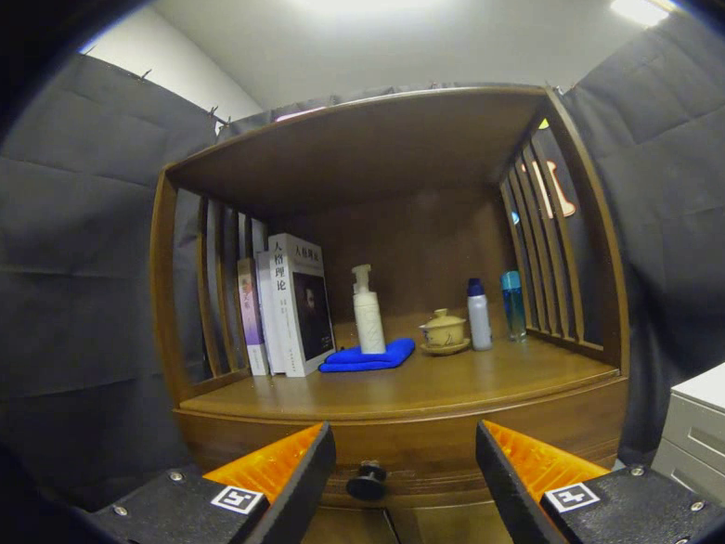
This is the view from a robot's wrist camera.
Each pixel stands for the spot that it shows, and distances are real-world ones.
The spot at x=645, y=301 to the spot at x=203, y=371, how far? It's about 149.3 cm.
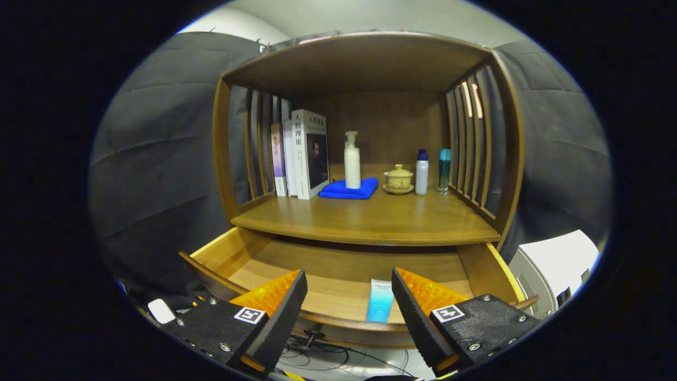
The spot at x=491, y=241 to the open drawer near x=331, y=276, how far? It's about 29.7 cm.
